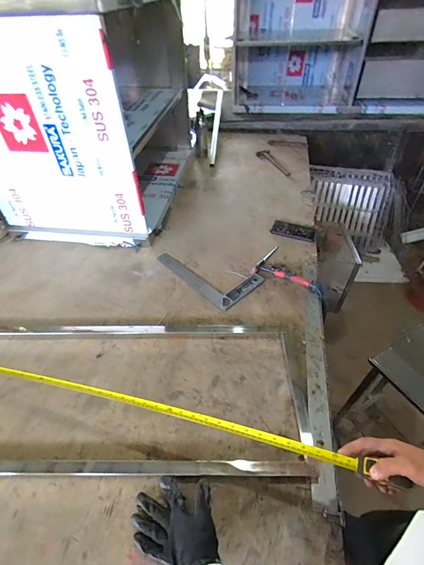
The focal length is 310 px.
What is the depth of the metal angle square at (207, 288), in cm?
106.0
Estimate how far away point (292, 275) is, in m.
1.034
